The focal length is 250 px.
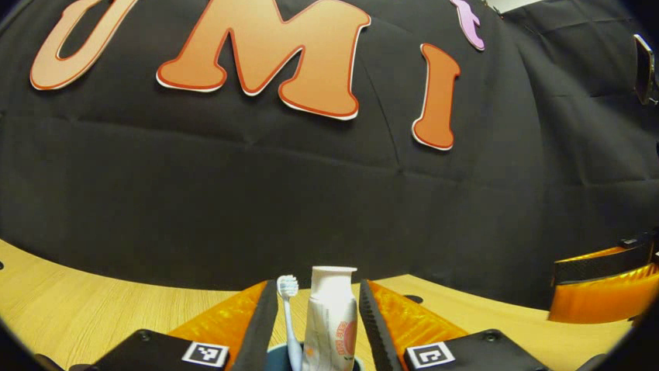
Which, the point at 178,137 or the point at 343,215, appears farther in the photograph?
the point at 343,215

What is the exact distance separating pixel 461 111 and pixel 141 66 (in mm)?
837

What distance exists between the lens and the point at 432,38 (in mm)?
583

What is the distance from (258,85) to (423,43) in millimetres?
499

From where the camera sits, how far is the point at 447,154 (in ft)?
2.152

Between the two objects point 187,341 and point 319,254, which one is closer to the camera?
point 187,341

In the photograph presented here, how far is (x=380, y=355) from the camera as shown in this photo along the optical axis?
76 mm

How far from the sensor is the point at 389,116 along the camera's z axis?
54.4cm

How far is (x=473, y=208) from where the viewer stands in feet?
2.489

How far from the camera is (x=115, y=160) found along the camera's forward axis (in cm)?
31.9

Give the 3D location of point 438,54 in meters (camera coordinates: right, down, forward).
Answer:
(0.330, -0.437, 0.593)

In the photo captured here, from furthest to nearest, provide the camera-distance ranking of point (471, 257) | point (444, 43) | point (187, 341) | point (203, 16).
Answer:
point (471, 257), point (444, 43), point (203, 16), point (187, 341)

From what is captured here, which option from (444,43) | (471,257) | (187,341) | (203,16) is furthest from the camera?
(471,257)

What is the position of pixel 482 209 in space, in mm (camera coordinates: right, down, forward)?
(557, 100, 778)

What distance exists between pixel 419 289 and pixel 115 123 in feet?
2.611

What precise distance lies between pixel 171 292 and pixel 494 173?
39.91 inches

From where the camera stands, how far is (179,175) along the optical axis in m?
0.380

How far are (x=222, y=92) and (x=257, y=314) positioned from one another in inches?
16.56

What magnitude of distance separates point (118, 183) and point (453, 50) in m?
0.988

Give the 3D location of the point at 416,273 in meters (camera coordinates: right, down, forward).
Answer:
(0.266, 0.304, 0.680)

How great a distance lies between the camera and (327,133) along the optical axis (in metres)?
0.485

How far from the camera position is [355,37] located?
469 mm
